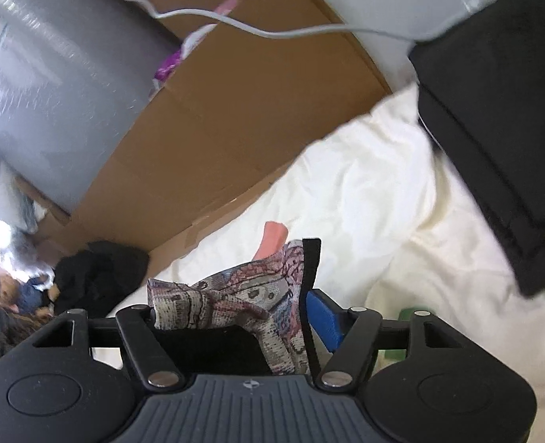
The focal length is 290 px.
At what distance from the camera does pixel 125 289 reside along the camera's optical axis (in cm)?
62.0

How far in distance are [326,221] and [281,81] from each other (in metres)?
0.194

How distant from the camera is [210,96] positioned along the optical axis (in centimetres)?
37.9

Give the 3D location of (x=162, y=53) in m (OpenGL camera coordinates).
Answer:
(-0.251, 0.398, -0.581)

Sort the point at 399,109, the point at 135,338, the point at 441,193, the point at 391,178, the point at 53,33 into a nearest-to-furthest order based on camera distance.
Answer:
the point at 135,338, the point at 441,193, the point at 391,178, the point at 399,109, the point at 53,33

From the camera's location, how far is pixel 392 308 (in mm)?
182

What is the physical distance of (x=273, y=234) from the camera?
1.127 feet

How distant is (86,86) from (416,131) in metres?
0.571

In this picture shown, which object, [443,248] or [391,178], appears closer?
[443,248]

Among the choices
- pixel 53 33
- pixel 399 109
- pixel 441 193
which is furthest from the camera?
pixel 53 33

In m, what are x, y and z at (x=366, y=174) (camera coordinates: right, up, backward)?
(0.091, 0.045, -0.273)

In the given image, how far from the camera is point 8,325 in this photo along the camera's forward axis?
1.838ft

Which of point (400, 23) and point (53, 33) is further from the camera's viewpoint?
point (53, 33)

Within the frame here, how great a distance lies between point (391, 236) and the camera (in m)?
0.222

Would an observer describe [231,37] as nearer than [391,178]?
No

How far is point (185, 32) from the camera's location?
1.905ft

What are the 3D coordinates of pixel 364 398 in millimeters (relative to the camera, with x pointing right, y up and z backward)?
(19, -36, -50)

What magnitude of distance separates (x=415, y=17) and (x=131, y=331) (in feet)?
1.333

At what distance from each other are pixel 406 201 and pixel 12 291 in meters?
1.065

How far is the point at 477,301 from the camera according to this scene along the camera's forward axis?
0.467 feet

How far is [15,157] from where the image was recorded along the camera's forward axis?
565 millimetres

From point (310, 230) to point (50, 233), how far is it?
77.9 centimetres

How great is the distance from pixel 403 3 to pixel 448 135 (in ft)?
0.656
